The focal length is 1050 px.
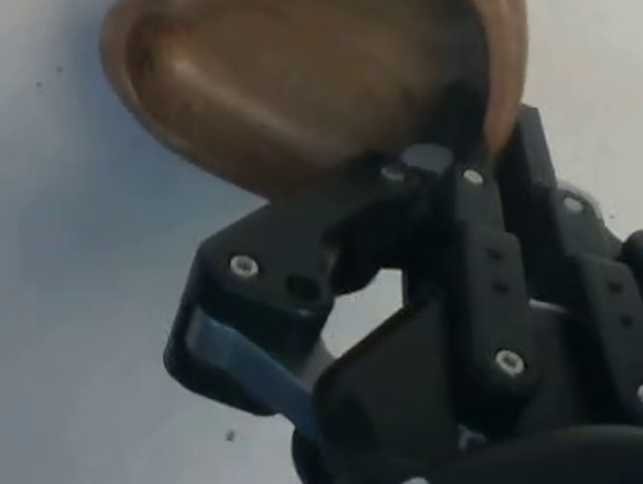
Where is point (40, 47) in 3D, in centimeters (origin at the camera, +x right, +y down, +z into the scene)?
(-7.3, -5.0, 27.9)

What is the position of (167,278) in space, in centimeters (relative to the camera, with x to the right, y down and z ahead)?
(-4.8, 1.1, 32.9)

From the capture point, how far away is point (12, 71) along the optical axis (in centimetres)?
28.1

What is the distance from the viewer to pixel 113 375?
345 millimetres

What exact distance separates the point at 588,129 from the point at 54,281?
17.3 cm

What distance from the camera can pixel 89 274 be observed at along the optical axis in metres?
0.321

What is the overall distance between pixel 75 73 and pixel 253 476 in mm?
171

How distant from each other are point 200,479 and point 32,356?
8.5 cm

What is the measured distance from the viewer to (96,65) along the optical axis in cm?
28.5

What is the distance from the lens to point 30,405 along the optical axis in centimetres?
34.4

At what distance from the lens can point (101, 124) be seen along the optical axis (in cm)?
29.5

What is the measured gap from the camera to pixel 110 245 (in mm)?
317

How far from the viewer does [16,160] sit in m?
0.295

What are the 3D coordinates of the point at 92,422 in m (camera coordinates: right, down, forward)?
(-0.077, 0.061, 0.354)

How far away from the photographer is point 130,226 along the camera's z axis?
0.315 m

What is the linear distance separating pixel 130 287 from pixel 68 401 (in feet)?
0.161
